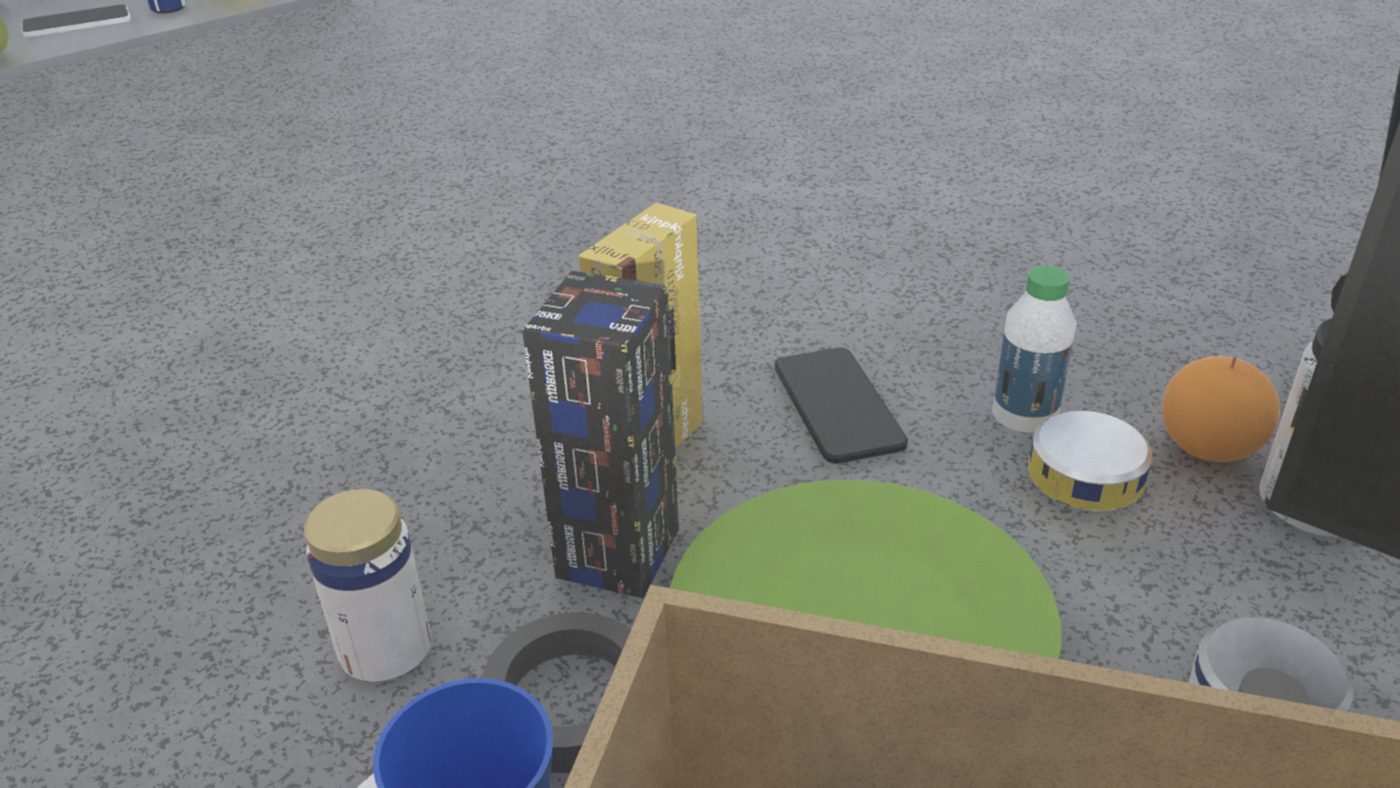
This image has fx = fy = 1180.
distance from the can seen at <1089, 461> to the phone seen at <840, 406> is roughly 8.0 inches
Looking at the bottle seen at <1035, 352> and the box seen at <605, 429>, the one further back is the bottle.
Of the phone seen at <840, 406> and the surface at <50, 181>, the one nearer the lens is the phone seen at <840, 406>.
From where the picture was taken, the can seen at <1089, 461> is about 33.7 inches away.
The distance separating the surface at <563, 125> and the bottle seen at <1035, 352> is roughly 30.0 inches.
The 3D distance between the surface at <801, 510> and the box seen at <605, 429> comes to 7.7 inches.
